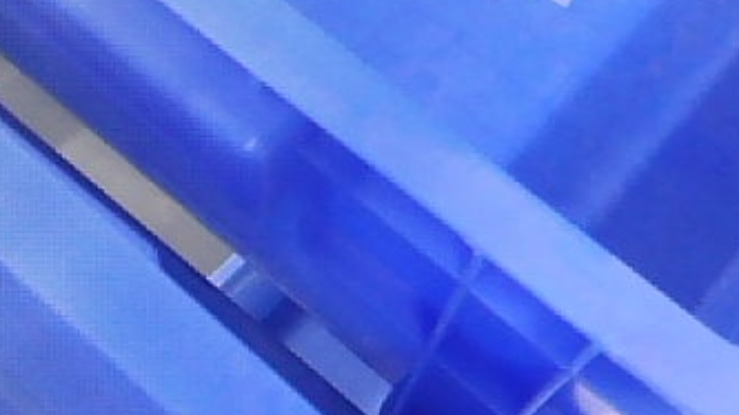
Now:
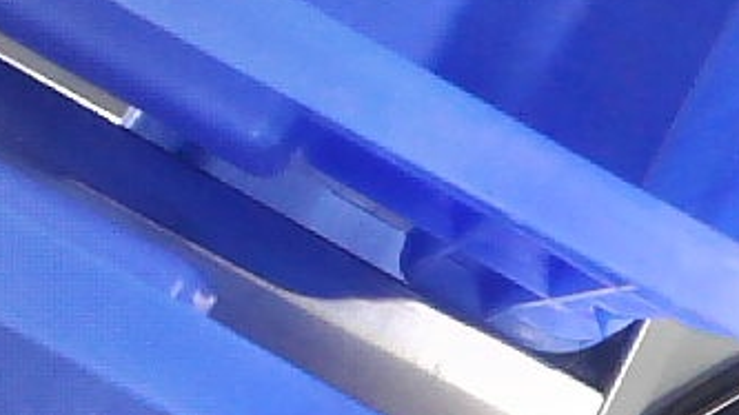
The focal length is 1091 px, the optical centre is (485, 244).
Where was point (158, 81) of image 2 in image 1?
[173, 85]
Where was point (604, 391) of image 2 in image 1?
out of view
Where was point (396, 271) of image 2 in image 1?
out of view
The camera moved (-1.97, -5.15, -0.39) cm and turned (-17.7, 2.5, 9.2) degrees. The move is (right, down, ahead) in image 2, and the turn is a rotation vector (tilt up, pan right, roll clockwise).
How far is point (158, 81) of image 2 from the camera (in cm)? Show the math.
Match in image 1: (173, 85)
Lens distortion: small
Corrected for the turn = (173, 85) rotated by (17.7, -2.5, -9.2) degrees = (36, -227)
Shift in y = -227 - 81 = -308 px
Pixels from centre = -227 - 244 = -471 px
Depth = (focal length * move down - pixels from centre * move ahead) / shift = (1091 * (-5.15) - (-471) * (-0.39)) / (-308) = (-5618.65 - 183.69) / (-308) = -5802.34 / (-308) = 18.8 cm
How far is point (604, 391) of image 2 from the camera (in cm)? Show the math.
Match in image 1: out of view, so can't triangulate
Estimated depth: about 33.7 cm
